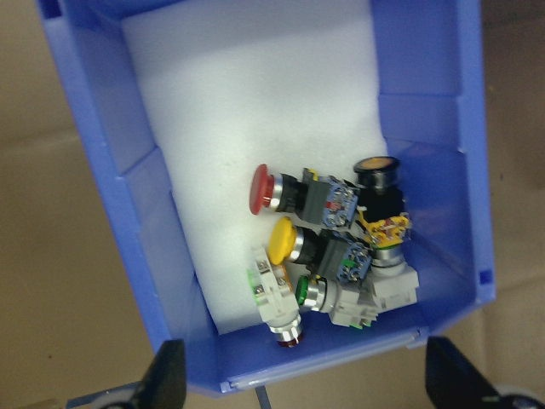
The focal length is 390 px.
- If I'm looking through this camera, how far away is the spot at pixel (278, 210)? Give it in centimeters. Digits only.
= 29
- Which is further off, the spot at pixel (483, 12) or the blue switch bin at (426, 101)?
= spot at pixel (483, 12)
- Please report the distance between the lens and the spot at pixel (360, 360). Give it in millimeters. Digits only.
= 400
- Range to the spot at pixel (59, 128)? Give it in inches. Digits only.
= 12
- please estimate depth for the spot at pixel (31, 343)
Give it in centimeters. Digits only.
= 35
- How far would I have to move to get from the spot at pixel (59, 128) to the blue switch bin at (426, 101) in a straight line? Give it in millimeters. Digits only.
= 271
